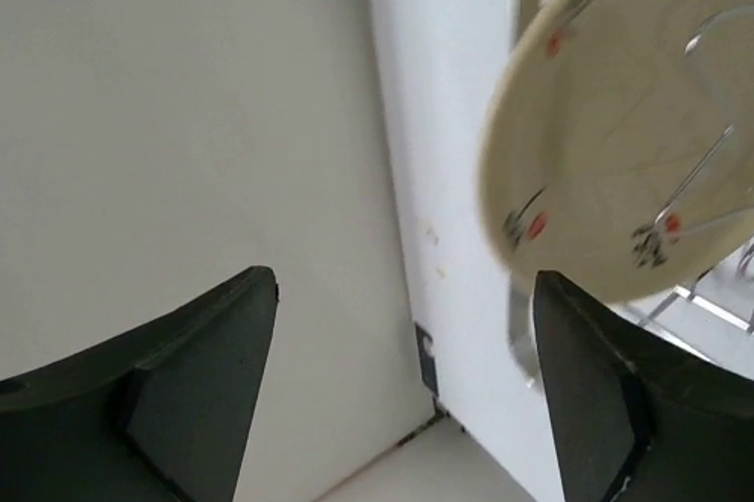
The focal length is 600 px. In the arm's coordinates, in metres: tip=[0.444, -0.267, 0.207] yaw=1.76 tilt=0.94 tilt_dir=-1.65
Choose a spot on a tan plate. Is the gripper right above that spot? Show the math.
Tan plate: pixel (601, 122)
Spot straight below the gripper: (677, 137)
Error right in the image: about -0.011 m
Error up in the image: about 0.010 m
Image right, in the arm's axes = (cos(yaw), sin(yaw)) = (cos(1.76), sin(1.76)) = (-0.188, 0.982)
Image up, in the arm's axes = (-sin(yaw), cos(yaw)) = (-0.982, -0.188)
Move = error right * image right + error up * image up = -0.011 * (-0.188, 0.982) + 0.010 * (-0.982, -0.188) = (-0.008, -0.013) m
Goal = tip + move = (0.444, -0.267) + (-0.008, -0.013) = (0.436, -0.280) m
Length of the move = sqrt((-0.008)^2 + (-0.013)^2) = 0.015 m
Lined up (within 0.02 m)? 0.015 < 0.02, so yes
